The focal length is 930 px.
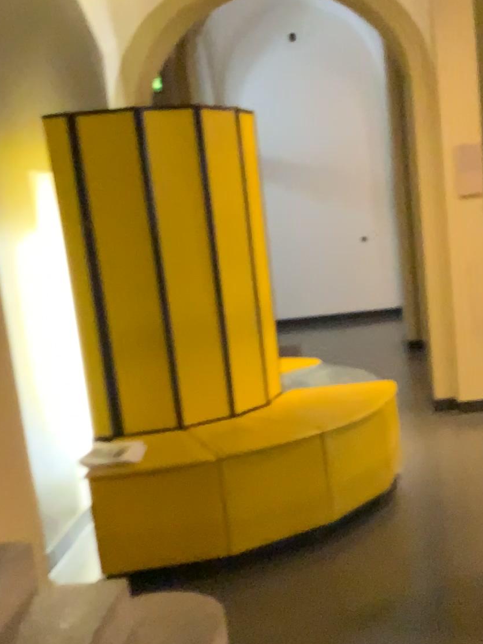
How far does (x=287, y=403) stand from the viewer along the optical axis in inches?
172

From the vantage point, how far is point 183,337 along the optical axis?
4.30 m

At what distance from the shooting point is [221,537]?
12.3 feet

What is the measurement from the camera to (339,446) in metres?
4.08

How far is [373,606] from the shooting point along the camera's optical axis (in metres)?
3.29

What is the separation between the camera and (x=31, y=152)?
443 cm

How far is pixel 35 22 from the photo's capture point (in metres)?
4.60

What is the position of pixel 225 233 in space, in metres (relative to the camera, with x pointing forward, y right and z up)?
(4.44, -0.07, 0.41)

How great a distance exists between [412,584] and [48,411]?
1.79 metres

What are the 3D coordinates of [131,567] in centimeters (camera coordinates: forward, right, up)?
(368, -44, -98)

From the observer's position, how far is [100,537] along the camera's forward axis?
3.64m

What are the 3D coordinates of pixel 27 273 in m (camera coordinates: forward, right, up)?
(4.29, -0.97, 0.22)

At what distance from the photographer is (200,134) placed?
14.3 feet
